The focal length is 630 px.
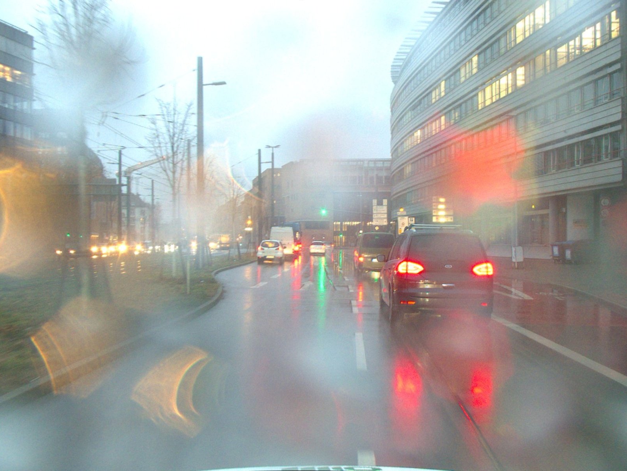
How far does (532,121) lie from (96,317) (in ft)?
137

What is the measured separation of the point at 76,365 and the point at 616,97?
36.6m

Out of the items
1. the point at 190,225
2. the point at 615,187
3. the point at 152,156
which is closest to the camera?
the point at 190,225

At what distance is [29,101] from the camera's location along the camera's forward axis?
9.72 metres

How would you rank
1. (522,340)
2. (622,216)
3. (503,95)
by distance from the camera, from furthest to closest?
(503,95) > (622,216) > (522,340)

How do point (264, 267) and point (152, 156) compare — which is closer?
point (152, 156)

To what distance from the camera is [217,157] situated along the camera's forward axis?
108 ft

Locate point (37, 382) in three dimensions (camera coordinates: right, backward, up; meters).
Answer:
(-2.70, -6.12, -1.37)

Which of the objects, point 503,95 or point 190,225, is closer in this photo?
point 190,225

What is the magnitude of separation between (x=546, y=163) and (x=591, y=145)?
20.1ft

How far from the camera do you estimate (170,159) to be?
68.8 ft

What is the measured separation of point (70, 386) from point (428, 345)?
6.28 meters

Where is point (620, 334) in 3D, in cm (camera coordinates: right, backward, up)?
(1787, -3731, -549)

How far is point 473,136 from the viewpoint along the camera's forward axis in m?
55.4

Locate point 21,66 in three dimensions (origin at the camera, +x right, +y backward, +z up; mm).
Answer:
(-4579, -9797, 2515)

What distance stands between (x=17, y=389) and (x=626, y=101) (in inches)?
1452

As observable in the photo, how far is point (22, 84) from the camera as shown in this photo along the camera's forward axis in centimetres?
962

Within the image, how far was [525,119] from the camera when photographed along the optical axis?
54078 mm

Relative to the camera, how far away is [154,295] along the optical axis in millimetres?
15937

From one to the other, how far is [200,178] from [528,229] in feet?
112

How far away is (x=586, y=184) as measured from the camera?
1516 inches

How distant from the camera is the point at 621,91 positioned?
1408 inches

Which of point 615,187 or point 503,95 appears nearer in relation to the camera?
point 615,187
